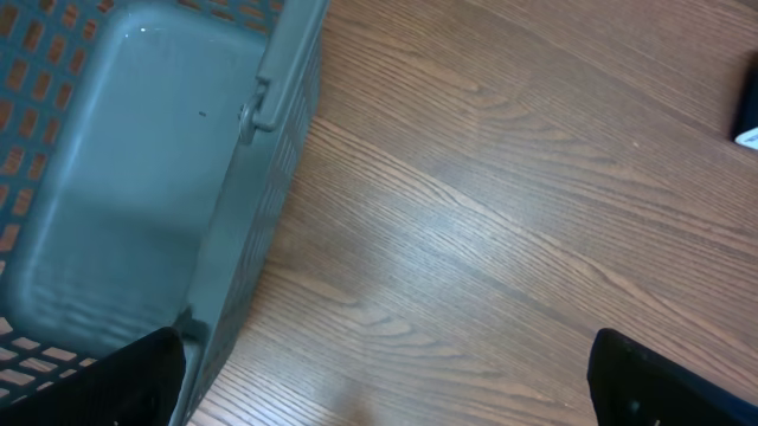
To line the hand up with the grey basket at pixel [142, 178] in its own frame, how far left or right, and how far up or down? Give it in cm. Move 25.4 cm left and 7.2 cm down.
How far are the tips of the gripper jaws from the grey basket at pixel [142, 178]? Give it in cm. 40.8 cm from the fingertips.
